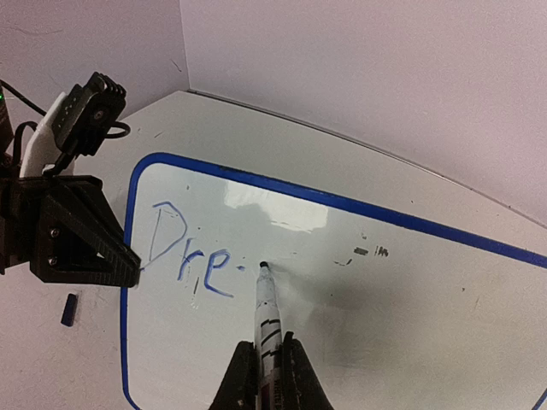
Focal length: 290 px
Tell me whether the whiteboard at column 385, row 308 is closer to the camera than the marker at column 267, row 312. no
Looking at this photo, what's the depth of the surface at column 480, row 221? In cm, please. 39 cm
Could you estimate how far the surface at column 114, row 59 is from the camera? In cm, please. 56 cm
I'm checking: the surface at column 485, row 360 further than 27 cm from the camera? no
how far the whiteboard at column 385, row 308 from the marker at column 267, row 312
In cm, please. 6 cm
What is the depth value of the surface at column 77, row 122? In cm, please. 15 cm
